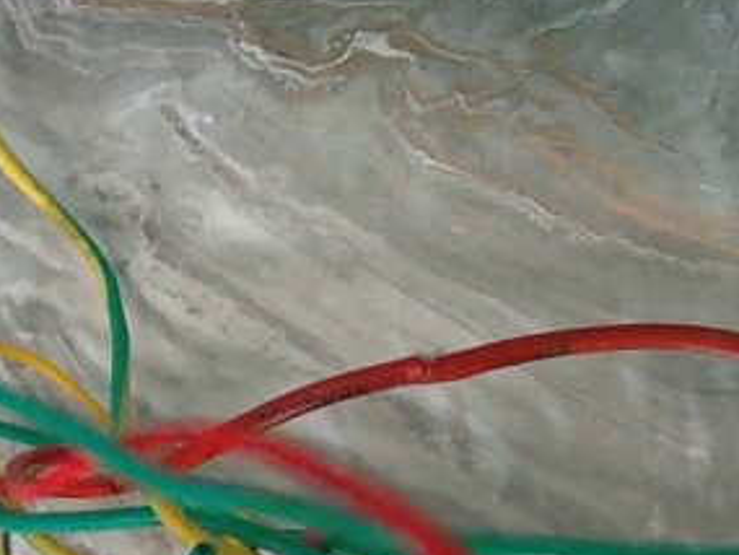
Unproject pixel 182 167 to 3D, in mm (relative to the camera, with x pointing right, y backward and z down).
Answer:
(-32, -179, -18)

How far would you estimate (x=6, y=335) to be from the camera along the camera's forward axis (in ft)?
0.62

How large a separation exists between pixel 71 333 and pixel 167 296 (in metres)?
0.02

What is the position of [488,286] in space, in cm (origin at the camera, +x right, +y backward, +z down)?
(1.9, -15.7, 0.2)

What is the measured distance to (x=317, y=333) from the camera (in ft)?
0.55

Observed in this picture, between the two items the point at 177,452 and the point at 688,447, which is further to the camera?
the point at 177,452

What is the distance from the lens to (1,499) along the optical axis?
0.583 ft

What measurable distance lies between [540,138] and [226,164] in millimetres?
54

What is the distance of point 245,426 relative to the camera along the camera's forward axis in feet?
0.55

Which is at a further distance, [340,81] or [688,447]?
[340,81]

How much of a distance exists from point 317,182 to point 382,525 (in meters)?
0.06

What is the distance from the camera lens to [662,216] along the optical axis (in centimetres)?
14.8

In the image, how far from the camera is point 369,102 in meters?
0.17

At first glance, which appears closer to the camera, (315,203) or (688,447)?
(688,447)

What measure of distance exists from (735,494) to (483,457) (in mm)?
38

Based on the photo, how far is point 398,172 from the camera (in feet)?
0.54

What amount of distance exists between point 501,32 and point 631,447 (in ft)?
0.22

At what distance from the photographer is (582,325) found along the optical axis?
151 millimetres

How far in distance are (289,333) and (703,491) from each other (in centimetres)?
7.0

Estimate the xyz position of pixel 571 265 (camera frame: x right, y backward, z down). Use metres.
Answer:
(0.031, -0.152, -0.002)

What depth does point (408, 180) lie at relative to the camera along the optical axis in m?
0.16
